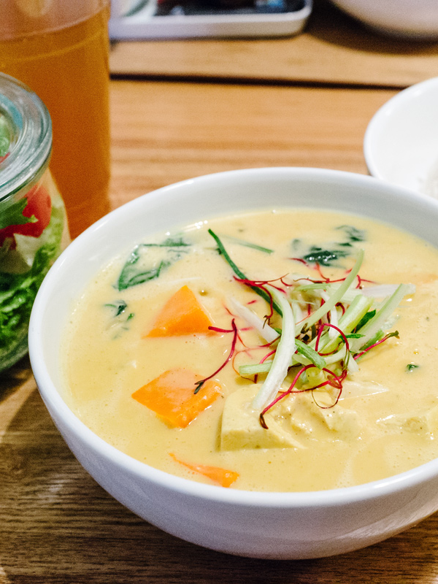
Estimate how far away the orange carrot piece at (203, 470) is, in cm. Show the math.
Endpoints: (169, 455), (239, 475)
Actual span ≈ 2.5 cm
Apparent span = sqrt((239 - 169)^2 + (475 - 455)^2) = 73 px
Focal length ≈ 1180 px
Depth = focal length * actual span / apparent span = 1180 * 2.5 / 73 = 40.4 cm
